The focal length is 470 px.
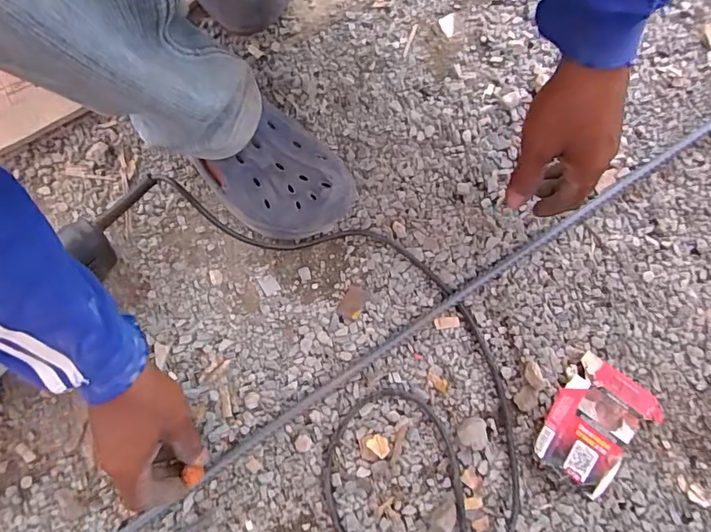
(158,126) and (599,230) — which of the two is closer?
(158,126)

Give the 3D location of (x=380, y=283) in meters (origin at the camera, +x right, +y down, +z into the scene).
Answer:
(0.026, 0.018, 0.483)

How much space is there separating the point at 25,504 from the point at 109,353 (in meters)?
0.229

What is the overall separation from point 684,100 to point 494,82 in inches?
7.89

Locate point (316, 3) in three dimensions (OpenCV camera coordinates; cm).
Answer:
(-4.5, -30.6, 54.9)

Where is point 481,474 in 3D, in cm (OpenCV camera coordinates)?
(11.6, 19.2, 43.5)

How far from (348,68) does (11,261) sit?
1.259 feet

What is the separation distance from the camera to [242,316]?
479 millimetres

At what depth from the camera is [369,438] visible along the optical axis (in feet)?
1.430

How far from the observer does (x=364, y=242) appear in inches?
19.37

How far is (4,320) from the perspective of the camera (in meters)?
0.296

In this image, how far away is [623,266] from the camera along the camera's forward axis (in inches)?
18.54

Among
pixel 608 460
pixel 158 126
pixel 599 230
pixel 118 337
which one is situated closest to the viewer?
pixel 118 337

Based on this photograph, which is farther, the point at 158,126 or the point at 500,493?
the point at 500,493

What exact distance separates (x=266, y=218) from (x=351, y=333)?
0.141 metres

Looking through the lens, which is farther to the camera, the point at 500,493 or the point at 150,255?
the point at 150,255

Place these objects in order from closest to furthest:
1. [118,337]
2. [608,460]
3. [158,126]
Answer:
1. [118,337]
2. [158,126]
3. [608,460]

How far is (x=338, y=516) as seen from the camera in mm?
423

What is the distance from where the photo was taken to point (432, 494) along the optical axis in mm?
435

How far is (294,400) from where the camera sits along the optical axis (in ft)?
1.498

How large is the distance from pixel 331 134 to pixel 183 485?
0.371 meters

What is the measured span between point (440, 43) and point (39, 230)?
43.8cm

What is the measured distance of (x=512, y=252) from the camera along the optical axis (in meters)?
0.475
